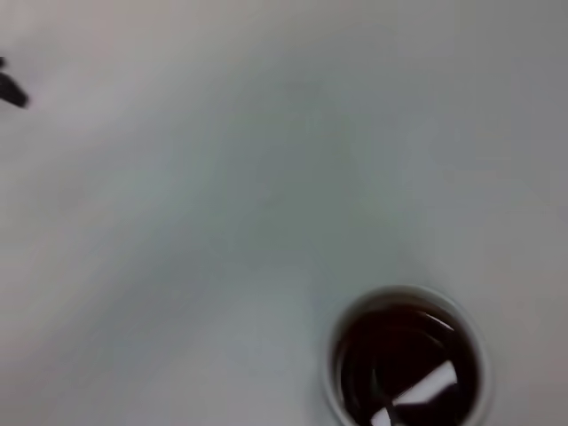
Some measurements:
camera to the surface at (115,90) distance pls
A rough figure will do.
45 cm
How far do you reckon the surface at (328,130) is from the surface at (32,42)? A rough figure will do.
28 cm
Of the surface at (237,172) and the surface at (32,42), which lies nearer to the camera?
The surface at (237,172)
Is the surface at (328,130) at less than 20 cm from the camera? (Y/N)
N
